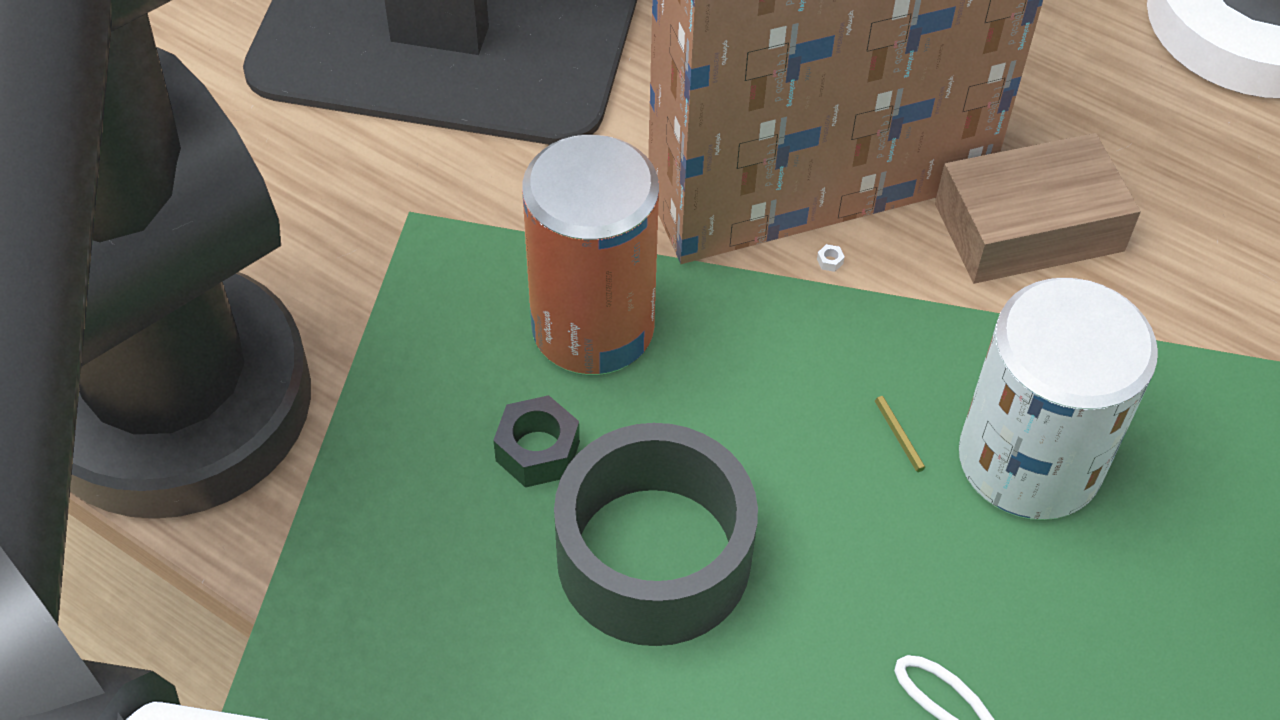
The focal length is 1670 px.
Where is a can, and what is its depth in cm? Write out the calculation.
Pixel: (591, 252)
Edge pixels: (526, 255), (656, 255)
Size in pixels = 656 - 526 = 130 px
True size ~ 6.4 cm
Distance = focal length * true size / size in pixels = 1670 * 6.4 / 130 = 82.2 cm
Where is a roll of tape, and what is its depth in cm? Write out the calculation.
Pixel: (655, 470)
Edge pixels: (656, 423), (656, 645)
Size in pixels = 645 - 423 = 222 px
True size ~ 10.6 cm
Distance = focal length * true size / size in pixels = 1670 * 10.6 / 222 = 79.7 cm
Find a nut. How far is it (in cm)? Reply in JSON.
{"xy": [832, 253], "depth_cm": 93.3}
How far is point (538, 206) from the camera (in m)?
0.795
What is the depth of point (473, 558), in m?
0.824
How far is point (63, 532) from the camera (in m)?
0.508
